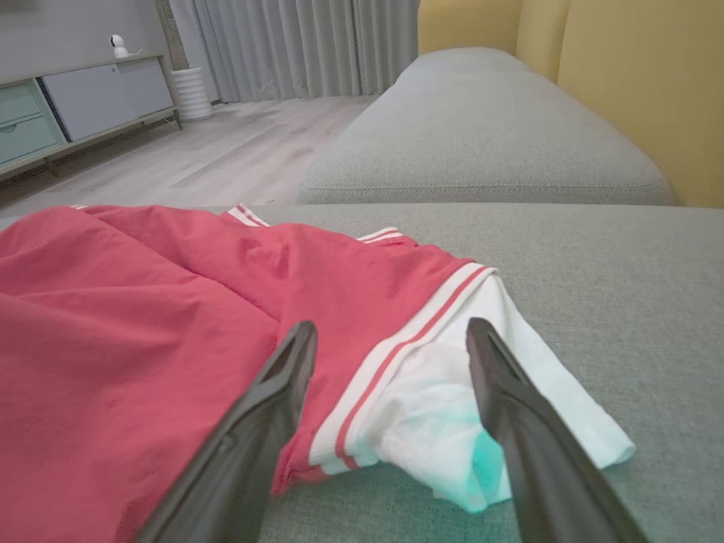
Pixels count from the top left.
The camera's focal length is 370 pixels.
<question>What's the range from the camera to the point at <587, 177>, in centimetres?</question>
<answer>~47.7 cm</answer>
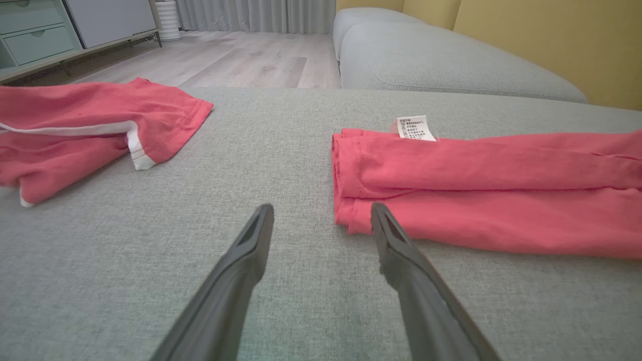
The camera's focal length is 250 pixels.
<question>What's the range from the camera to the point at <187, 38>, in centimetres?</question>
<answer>~269.7 cm</answer>
